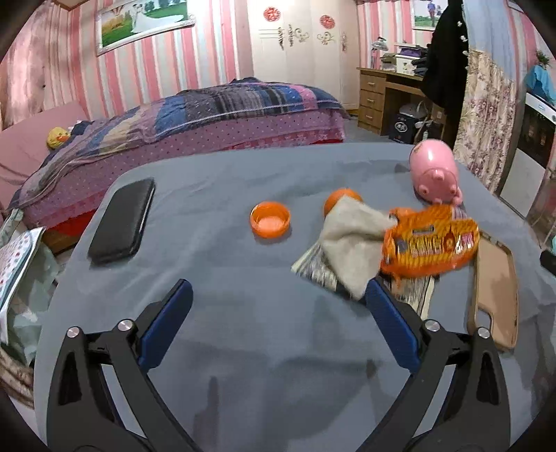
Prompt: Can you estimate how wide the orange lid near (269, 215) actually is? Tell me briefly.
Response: Just about 4 cm.

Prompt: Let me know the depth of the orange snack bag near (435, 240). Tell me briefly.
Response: Looks like 16 cm.

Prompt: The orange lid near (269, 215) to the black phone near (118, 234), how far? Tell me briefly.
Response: About 19 cm, straight-line.

